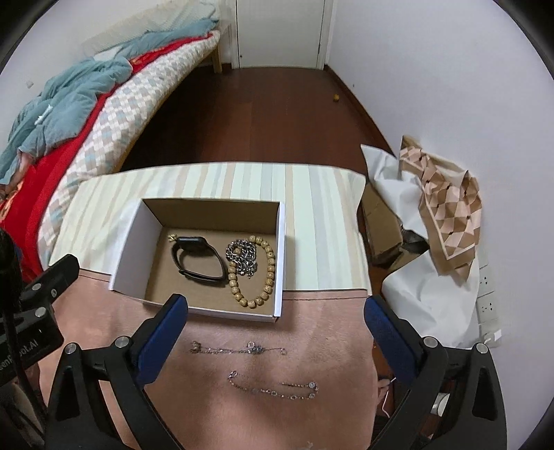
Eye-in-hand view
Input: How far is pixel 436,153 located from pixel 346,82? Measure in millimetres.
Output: 1157 mm
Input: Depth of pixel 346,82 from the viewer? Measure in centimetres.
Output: 133.4 cm
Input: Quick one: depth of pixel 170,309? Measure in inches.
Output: 3.4 in
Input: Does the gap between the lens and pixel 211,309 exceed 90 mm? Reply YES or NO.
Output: YES
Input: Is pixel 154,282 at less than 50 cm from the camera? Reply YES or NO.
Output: YES
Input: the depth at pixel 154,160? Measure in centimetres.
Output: 97.0 cm
